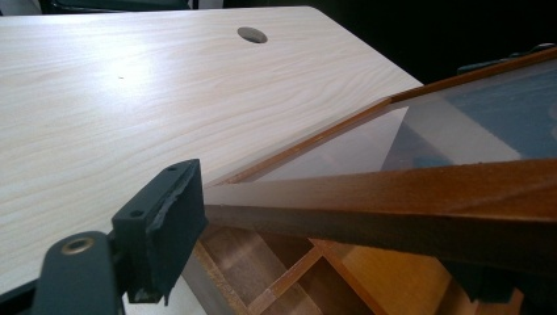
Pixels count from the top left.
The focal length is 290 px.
Give me the range from the camera to the spot at (7, 138). Measure in inches. Number only. 8.6
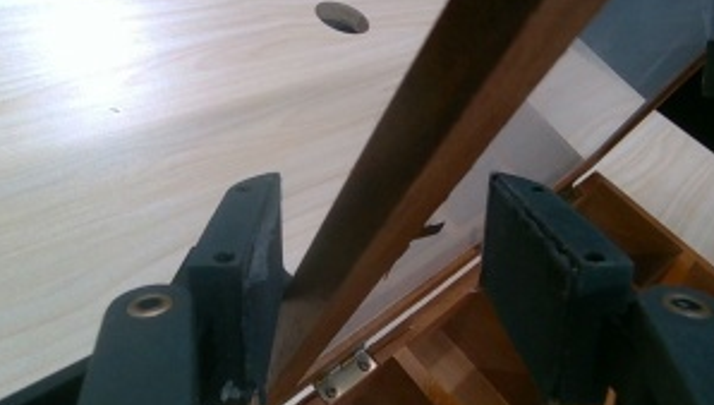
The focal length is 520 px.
Give me the range from the camera to the spot at (537, 271). Measure in inches. Number only. 3.2
